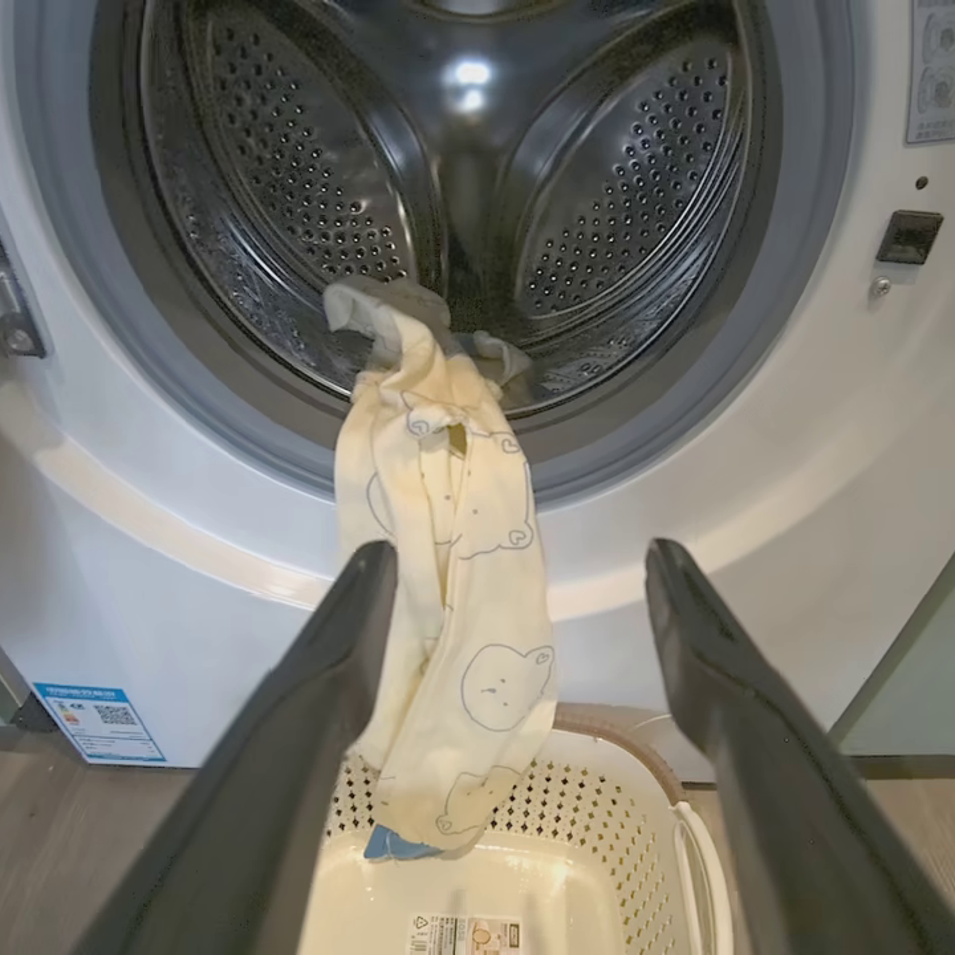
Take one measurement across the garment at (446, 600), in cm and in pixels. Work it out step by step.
True size: about 40.0 cm
Opposite edges: (424, 289), (465, 845)
Apparent size = sqrt((465 - 424)^2 + (845 - 289)^2) = 558 px
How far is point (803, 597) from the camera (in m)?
0.393
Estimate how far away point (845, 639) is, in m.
0.422
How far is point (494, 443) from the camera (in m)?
0.360
